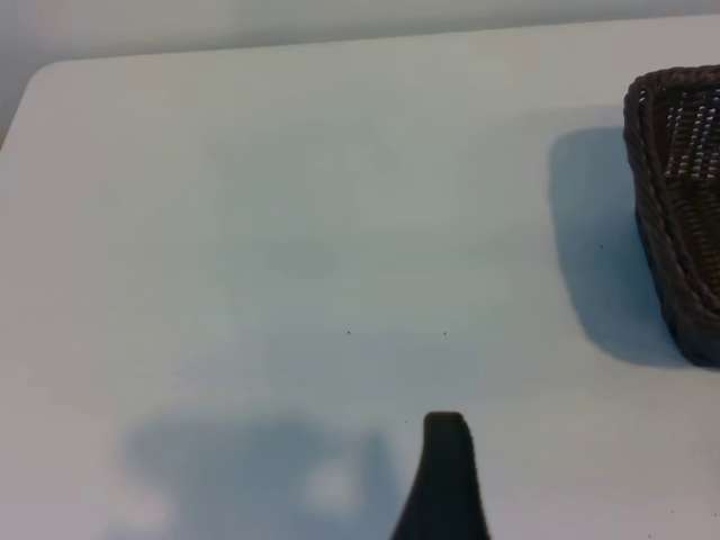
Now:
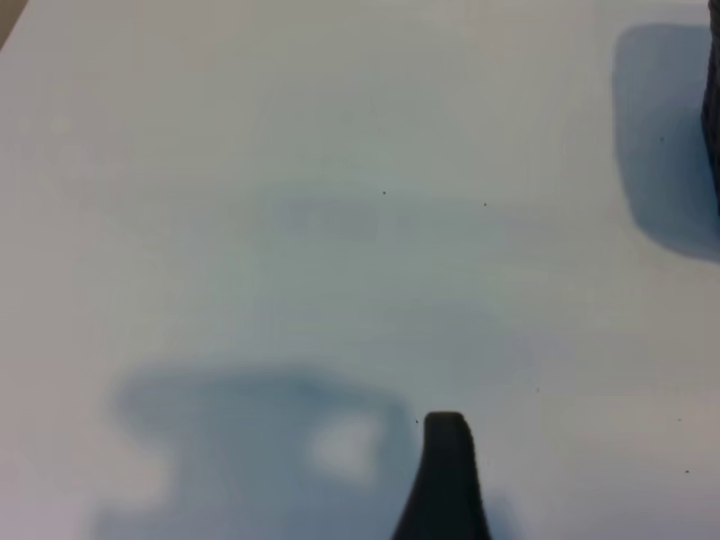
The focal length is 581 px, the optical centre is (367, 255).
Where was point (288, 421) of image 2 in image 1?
out of view
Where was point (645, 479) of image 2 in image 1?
out of view
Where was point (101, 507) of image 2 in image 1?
out of view
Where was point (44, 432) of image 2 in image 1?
out of view
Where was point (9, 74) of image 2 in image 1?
out of view
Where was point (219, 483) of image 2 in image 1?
out of view
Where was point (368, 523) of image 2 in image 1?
out of view
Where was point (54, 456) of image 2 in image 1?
out of view
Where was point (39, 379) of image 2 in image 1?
out of view
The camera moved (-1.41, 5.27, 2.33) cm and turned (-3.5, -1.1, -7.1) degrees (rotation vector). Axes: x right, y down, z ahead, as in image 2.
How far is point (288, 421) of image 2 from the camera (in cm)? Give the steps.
Same point in image 1: out of view, so can't triangulate
Estimated depth ≈ 24.6 cm
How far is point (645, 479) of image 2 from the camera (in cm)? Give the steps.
Same point in image 1: out of view, so can't triangulate
Estimated depth ≈ 23.4 cm
